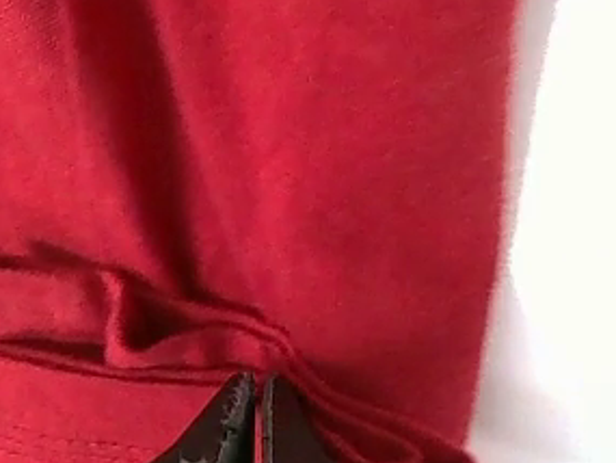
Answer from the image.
Prompt: What is the depth value of the spot at pixel (362, 438)?
Response: ~13.7 cm

Prompt: So is the spot at pixel (163, 297) further from the camera than 20 cm, would you say? Return a boolean.
Response: false

Prompt: Which is the closer of the two, the spot at pixel (342, 353) or the spot at pixel (50, 403)?
Response: the spot at pixel (342, 353)

Prompt: How far is it from the spot at pixel (163, 297) over to the spot at pixel (50, 403)?
Response: ~3.6 cm

Prompt: How far is the spot at pixel (595, 455) from me, looking through this camera?
Response: ~13.3 cm

Prompt: Give the depth of the spot at pixel (595, 273) relative to the camera.
Response: ~12.6 cm

Prompt: For this image, determine the depth of the spot at pixel (18, 72).
Response: ~16.0 cm

Prompt: Could you tell me how far apart the spot at pixel (18, 72) and the spot at pixel (595, 455) really are?
Response: ~12.2 cm

